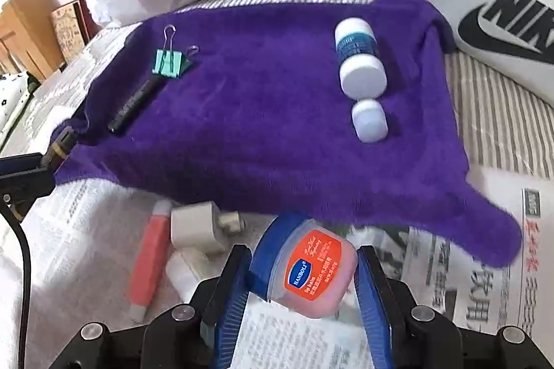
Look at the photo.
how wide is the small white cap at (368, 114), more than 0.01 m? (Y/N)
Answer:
Y
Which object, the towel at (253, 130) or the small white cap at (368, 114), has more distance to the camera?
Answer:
Farther: the towel
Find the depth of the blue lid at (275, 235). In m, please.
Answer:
0.110 m, roughly.
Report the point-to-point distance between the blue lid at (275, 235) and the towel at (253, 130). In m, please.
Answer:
roughly 0.145 m
